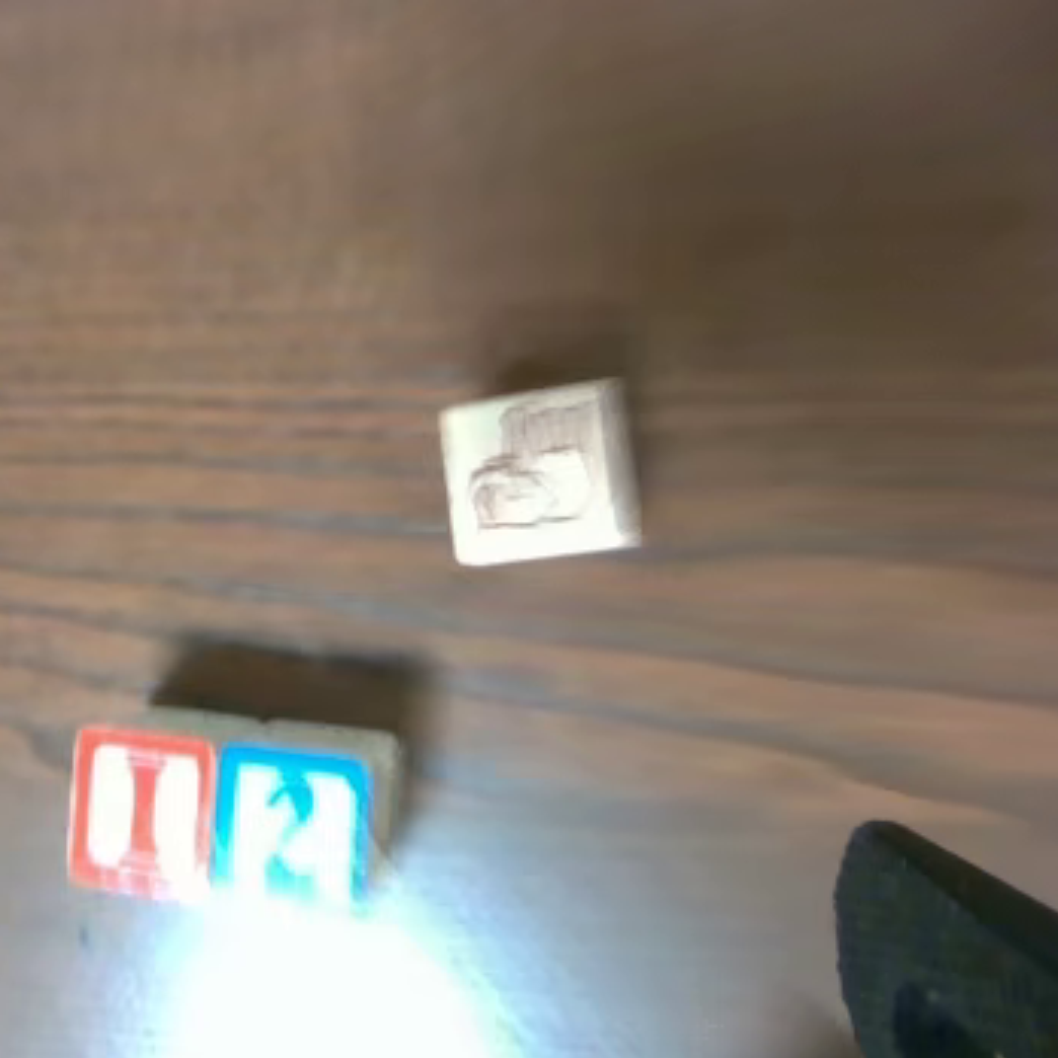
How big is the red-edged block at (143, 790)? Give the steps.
Real size ≈ 3.3 cm
Endpoints: (134, 896), (149, 732)
Apparent size = √((149 - 134)² + (896 - 732)²) = 165 px
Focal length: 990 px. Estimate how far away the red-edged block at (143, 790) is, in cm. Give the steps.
Depth = focal length · real size / apparent size = 990 · 3.3 / 165 = 19.8 cm
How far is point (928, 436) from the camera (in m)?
0.192
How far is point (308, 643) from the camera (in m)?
0.219
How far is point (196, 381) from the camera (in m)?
0.226
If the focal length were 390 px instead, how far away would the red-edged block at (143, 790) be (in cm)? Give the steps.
Depth = focal length · real size / apparent size = 390 · 3.3 / 165 = 7.8 cm
